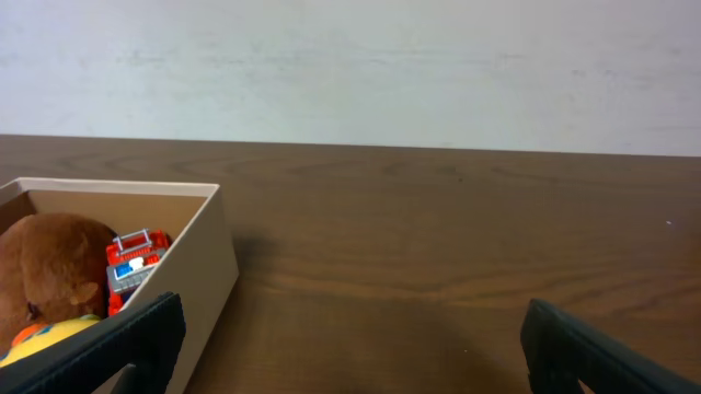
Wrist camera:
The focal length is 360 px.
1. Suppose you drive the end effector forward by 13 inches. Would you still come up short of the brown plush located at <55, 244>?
no
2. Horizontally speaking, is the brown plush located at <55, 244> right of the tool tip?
no
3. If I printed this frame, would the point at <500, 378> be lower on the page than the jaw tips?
yes
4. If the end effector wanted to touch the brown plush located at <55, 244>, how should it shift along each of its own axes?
left 8.5 inches, down 2.7 inches and forward 5.8 inches
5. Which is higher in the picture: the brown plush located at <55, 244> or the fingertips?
the brown plush located at <55, 244>
